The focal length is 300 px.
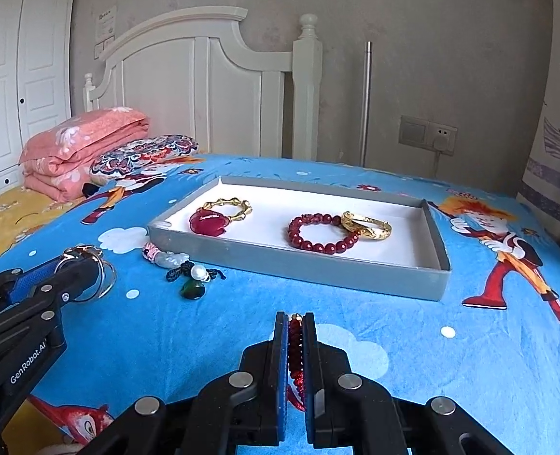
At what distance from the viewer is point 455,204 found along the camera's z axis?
433mm

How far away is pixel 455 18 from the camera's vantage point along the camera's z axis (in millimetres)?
581

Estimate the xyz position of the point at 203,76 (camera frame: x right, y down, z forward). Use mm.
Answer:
(-299, -584, 1019)

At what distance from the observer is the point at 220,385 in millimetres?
72

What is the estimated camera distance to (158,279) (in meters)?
0.257

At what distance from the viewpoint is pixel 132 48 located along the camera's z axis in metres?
1.131

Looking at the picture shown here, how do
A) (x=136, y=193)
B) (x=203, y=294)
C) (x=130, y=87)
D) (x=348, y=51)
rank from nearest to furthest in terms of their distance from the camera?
(x=203, y=294) → (x=136, y=193) → (x=348, y=51) → (x=130, y=87)

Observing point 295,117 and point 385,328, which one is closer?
point 385,328

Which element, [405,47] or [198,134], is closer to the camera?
[405,47]

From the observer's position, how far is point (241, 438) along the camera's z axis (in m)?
0.061

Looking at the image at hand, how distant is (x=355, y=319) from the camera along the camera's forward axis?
0.696ft

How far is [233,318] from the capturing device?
216 millimetres

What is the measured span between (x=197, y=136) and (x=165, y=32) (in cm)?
51.5

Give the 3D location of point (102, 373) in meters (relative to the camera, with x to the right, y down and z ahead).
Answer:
(-0.124, 0.096, 0.160)

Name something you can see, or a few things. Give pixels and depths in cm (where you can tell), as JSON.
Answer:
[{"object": "pink-and-jade charm", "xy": [161, 257], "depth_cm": 27.2}, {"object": "gold bracelet", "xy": [233, 207]}, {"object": "silver multi-ring bangle", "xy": [105, 280]}, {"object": "gold bangle", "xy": [367, 225]}, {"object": "red cord bracelet", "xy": [295, 356]}, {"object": "grey tray", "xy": [291, 259], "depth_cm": 24.7}]

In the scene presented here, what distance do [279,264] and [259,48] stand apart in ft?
3.093

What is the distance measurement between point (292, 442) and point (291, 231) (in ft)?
0.708

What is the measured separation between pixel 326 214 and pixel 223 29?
0.932 metres
